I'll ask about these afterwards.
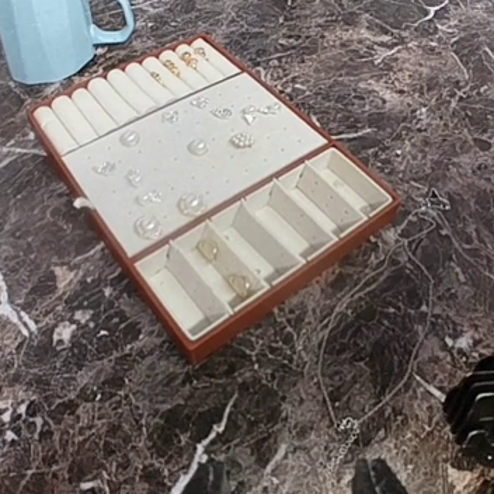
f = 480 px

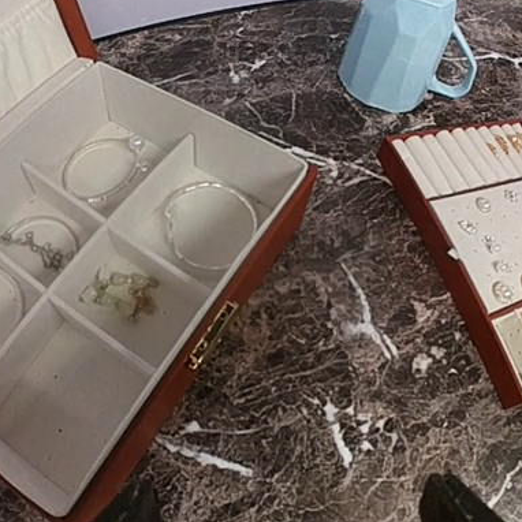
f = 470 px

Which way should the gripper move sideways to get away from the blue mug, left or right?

left

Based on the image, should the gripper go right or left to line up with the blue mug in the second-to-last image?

left

